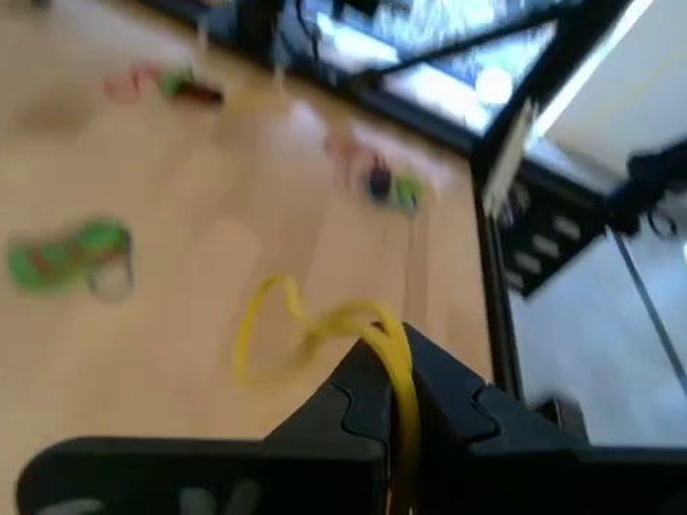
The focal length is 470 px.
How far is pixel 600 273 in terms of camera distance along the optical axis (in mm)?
2414

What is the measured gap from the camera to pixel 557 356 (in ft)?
5.990

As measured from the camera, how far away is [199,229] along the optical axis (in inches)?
15.42

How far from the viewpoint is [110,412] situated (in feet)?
0.888

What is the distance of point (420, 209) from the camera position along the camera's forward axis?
550 millimetres

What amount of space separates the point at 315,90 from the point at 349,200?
0.718ft

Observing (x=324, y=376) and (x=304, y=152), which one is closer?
(x=324, y=376)

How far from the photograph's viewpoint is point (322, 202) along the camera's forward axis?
484 millimetres

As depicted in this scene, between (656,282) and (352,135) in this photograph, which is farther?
(656,282)

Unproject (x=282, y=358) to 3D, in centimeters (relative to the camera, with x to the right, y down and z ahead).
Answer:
(-4.6, 7.5, 34.5)

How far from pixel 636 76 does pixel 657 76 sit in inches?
4.63

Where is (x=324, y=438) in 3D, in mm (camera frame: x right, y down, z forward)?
(-2, 22, 57)

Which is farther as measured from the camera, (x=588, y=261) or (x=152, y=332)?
(x=588, y=261)

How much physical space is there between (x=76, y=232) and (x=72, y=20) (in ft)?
1.049

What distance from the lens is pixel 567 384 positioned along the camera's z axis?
1.747 m

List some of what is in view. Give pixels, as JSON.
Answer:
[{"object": "yellow band", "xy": [298, 332]}]

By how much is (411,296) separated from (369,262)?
0.052 m

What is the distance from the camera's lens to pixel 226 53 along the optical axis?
605mm
